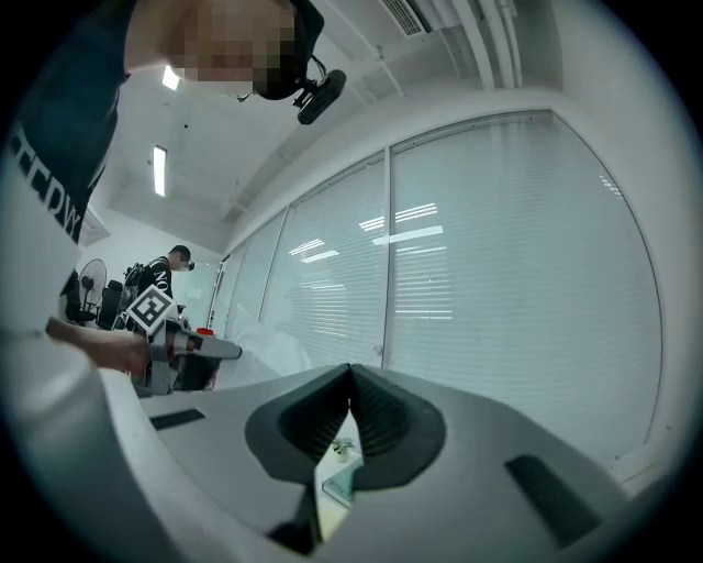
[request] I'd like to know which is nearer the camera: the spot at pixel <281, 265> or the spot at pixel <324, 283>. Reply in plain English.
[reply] Looks like the spot at pixel <324, 283>.
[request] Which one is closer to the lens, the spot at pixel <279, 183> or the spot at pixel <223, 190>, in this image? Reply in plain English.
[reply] The nearer one is the spot at pixel <279, 183>.
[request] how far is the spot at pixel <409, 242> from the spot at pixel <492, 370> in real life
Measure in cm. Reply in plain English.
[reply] Straight line: 54.0 cm.
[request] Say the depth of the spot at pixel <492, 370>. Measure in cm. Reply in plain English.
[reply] Close to 36.3 cm.
